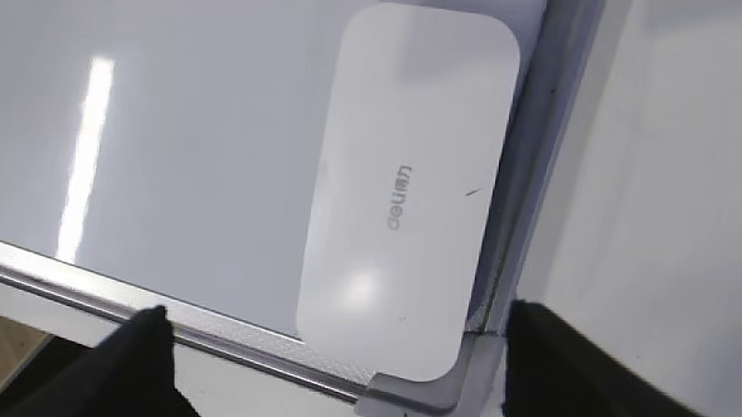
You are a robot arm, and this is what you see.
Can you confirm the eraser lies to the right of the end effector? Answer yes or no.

Yes.

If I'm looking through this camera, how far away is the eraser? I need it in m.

Approximately 0.221 m.

